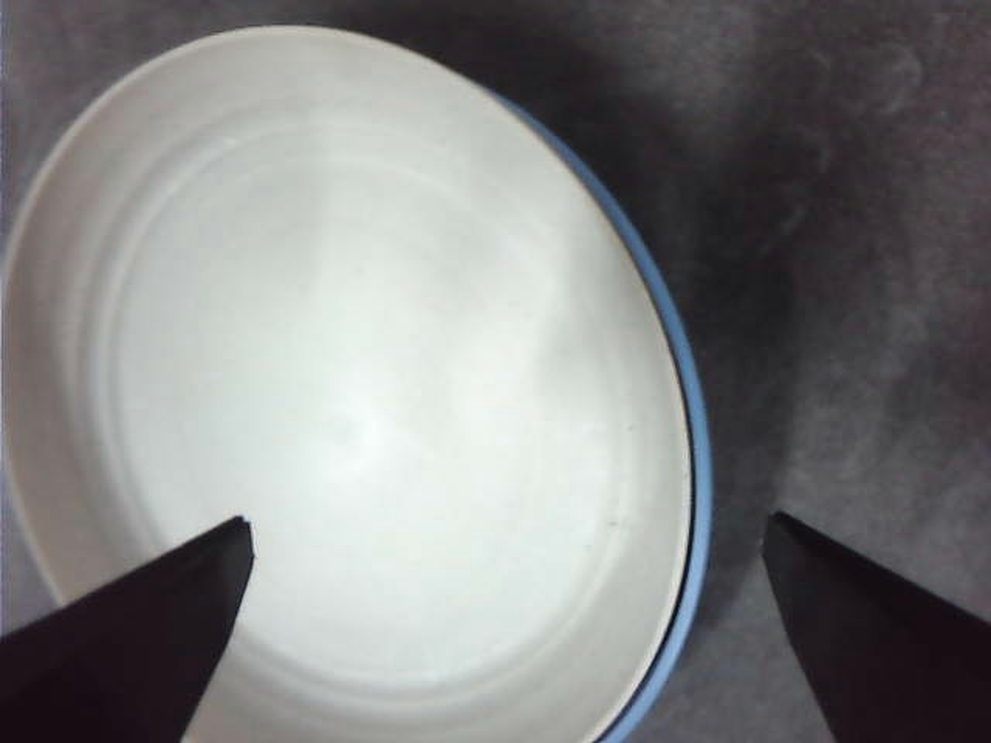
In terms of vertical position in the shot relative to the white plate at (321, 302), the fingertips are further down.
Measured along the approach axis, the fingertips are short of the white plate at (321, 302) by 9.6 cm.
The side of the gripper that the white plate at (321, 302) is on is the left.
